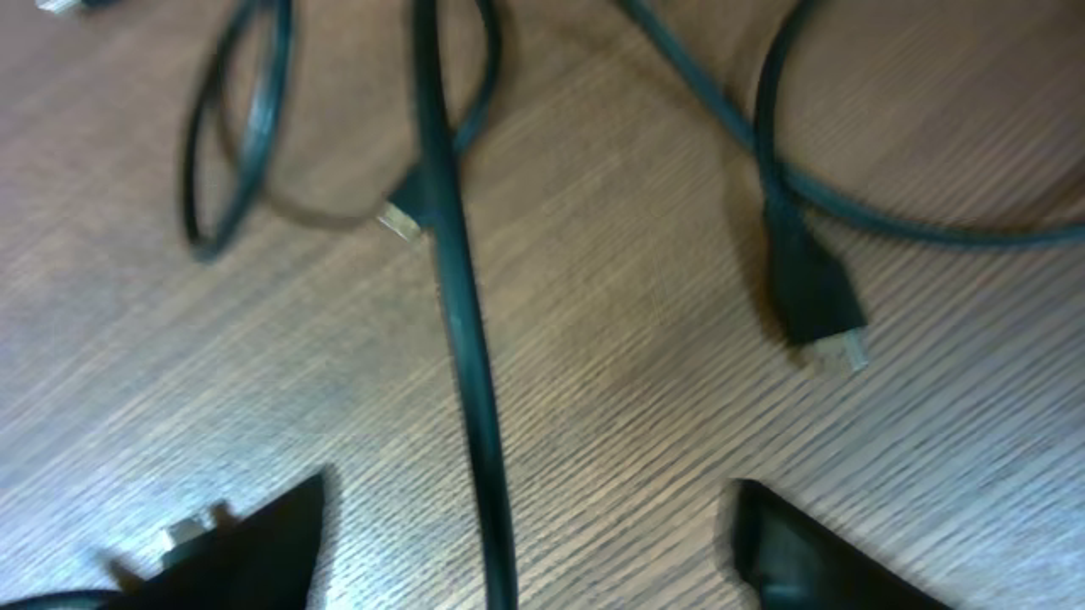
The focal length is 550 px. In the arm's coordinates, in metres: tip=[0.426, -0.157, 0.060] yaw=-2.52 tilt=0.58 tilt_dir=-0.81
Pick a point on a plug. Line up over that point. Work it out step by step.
Plug: pixel (811, 293)
Going straight down, the gripper lands at: (558, 453)
Error right in the picture: about 0.071 m
Error up in the picture: about 0.046 m
Picture right, in the arm's axes = (cos(yaw), sin(yaw)) = (cos(-2.52), sin(-2.52)) = (-0.813, -0.582)
Picture up, in the arm's axes = (-sin(yaw), cos(yaw)) = (0.582, -0.813)
Move = error right * picture right + error up * picture up = 0.071 * (-0.813, -0.582) + 0.046 * (0.582, -0.813) = (-0.031, -0.079) m
Target = tip + move = (0.426, -0.157) + (-0.031, -0.079) = (0.395, -0.236) m
Length of the move = sqrt((-0.031)^2 + (-0.079)^2) = 0.085 m
Lined up before the move (within 0.02 m)? 0.085 >= 0.02, so no
